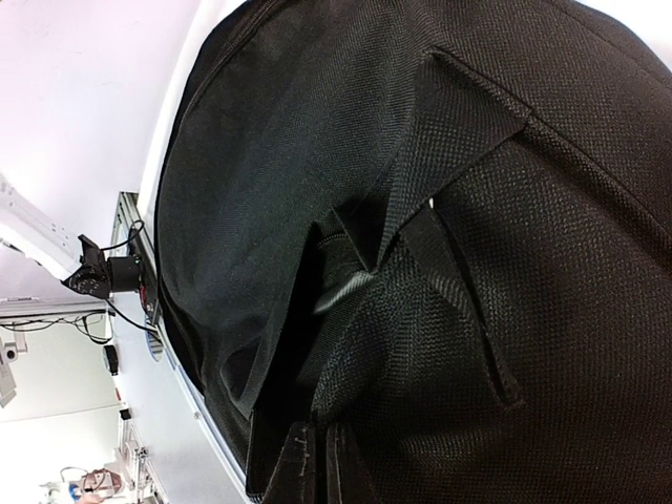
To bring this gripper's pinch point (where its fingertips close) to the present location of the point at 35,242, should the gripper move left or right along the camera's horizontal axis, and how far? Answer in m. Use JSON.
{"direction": "left", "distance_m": 0.408}

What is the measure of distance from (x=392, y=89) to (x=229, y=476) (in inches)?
18.98

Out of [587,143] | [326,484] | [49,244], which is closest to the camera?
[326,484]

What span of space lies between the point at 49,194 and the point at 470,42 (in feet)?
2.426

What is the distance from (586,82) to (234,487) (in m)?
0.528

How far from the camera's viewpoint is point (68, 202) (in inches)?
23.18

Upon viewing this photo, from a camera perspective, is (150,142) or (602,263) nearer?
(602,263)

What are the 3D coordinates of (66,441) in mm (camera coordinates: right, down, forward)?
(-1258, 906, 1258)

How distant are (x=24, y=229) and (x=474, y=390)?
0.531 meters

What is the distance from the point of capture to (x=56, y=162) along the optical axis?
0.523 metres

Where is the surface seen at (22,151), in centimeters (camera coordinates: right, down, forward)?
(-54.2, -18.0, 46.5)

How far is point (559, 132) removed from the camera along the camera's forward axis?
0.306ft

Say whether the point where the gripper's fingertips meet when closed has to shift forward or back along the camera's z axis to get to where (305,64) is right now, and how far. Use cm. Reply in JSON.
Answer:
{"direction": "forward", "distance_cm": 8.2}

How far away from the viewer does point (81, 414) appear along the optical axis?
4.596 feet

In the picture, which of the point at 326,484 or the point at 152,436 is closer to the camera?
the point at 326,484

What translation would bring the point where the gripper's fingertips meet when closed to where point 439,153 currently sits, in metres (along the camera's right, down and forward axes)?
(0.035, -0.084, 0.020)

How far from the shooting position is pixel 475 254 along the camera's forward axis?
107mm

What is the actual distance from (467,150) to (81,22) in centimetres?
62.8

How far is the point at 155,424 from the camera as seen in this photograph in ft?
2.021

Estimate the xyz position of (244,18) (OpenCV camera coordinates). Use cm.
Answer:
(-5.6, -15.6, 20.3)

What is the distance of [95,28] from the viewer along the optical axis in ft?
1.392

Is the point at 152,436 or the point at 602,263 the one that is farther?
the point at 152,436

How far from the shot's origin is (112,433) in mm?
1426

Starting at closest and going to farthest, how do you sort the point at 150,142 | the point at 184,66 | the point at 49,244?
the point at 49,244 → the point at 184,66 → the point at 150,142

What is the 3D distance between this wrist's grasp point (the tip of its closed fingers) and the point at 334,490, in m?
0.031

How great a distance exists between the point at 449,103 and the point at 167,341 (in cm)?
53.8

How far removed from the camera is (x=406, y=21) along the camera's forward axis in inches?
5.04
